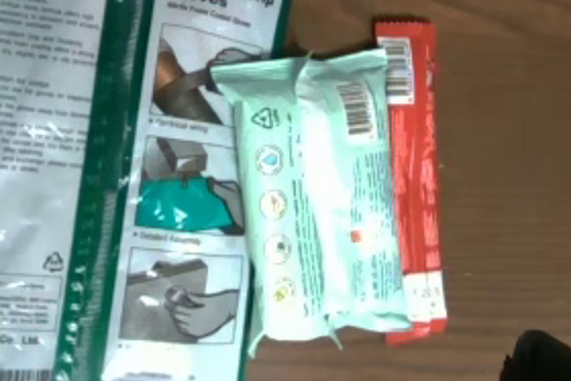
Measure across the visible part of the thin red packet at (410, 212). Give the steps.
True size ≈ 15.7 cm
Edge pixels: (404, 18), (415, 340)
Size in pixels = √((415 - 404)² + (340 - 18)²) = 322 px
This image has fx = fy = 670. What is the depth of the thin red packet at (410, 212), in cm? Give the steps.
Depth = focal length · true size / size in pixels = 670 · 15.7 / 322 = 32.7 cm
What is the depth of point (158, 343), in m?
0.279
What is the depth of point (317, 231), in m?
0.288
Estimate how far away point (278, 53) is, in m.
0.301
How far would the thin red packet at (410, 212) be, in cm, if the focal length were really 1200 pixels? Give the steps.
Depth = focal length · true size / size in pixels = 1200 · 15.7 / 322 = 58.5 cm
